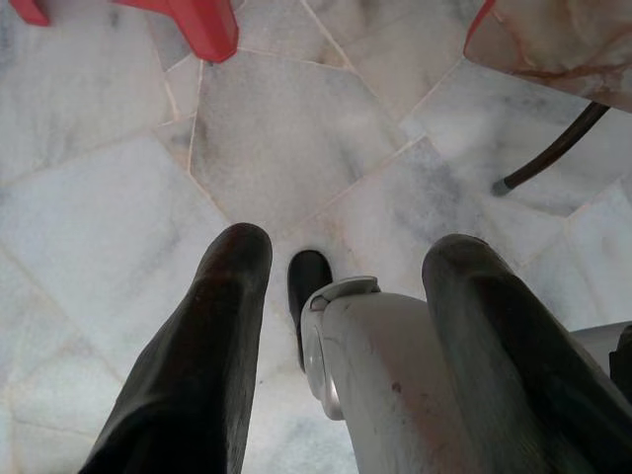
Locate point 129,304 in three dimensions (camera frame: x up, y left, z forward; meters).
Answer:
(-0.111, 0.298, 0.639)

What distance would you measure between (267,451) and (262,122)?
0.527 metres

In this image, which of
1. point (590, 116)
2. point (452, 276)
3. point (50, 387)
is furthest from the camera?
point (50, 387)

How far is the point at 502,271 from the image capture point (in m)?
0.081

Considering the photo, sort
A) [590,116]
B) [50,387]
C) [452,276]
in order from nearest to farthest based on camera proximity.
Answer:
1. [452,276]
2. [590,116]
3. [50,387]

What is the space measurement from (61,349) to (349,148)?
0.559m

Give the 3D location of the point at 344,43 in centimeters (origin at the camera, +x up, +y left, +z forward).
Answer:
(31.4, -4.4, 66.1)

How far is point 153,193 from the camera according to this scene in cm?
64.2

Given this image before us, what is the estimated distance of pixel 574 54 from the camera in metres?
0.359

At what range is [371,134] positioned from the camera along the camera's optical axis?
660 millimetres

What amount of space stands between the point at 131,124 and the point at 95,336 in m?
0.341

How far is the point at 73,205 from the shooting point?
0.639 metres

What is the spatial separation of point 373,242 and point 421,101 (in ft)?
0.811

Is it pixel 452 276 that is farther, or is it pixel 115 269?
pixel 115 269

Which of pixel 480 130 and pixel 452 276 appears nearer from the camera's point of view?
pixel 452 276

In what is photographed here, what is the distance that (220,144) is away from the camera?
647mm

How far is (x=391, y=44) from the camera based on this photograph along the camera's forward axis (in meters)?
0.666

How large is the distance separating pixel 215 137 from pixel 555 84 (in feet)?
1.545

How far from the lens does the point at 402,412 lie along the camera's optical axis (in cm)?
12.9

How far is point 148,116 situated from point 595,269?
785mm

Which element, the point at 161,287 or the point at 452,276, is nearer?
the point at 452,276

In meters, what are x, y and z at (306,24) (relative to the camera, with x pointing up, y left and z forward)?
(0.345, 0.018, 0.659)

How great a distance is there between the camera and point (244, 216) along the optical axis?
0.646m
